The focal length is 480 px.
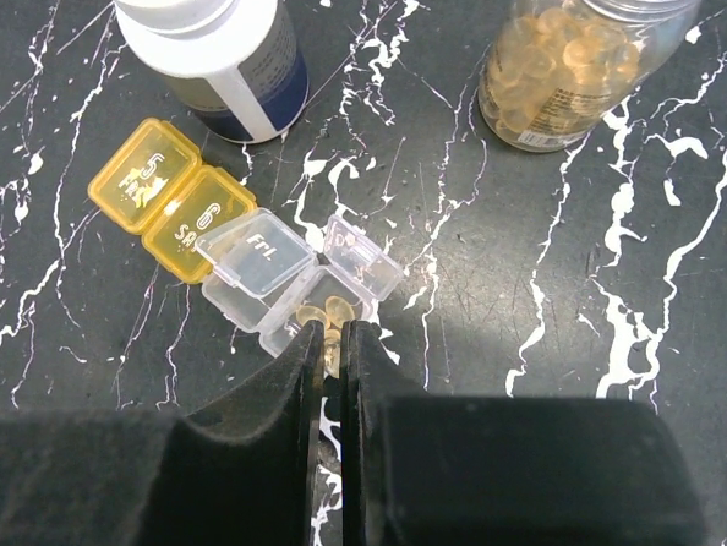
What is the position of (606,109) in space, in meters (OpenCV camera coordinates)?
(0.082, -0.055, 0.162)

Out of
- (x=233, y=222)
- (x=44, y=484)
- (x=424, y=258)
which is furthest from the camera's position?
(x=424, y=258)

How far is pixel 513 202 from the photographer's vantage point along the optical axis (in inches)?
7.77

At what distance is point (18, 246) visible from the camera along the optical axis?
0.21 meters

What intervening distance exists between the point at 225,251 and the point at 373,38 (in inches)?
4.44

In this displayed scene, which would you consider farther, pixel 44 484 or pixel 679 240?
pixel 679 240

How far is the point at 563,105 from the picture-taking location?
154 millimetres

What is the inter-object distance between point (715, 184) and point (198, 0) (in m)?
0.20

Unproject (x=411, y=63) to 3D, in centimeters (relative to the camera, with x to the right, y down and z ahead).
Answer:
(2.1, -8.9, 20.5)

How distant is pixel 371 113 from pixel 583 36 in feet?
0.31

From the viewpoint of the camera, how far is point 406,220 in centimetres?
19.9

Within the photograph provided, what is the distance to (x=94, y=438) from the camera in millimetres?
32

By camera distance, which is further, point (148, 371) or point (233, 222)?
point (148, 371)

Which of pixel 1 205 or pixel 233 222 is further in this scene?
pixel 1 205

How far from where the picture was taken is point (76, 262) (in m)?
0.20

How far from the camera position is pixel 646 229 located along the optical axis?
0.635ft

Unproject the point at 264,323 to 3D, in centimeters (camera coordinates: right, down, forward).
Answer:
(-3.9, 2.0, 19.0)

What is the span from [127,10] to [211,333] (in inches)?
4.72

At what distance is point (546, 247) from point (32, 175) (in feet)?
0.73

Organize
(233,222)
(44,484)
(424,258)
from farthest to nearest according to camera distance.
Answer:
(424,258) → (233,222) → (44,484)

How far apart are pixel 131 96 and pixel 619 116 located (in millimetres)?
209

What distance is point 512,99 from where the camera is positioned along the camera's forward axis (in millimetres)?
169

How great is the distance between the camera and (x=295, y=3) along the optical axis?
210mm
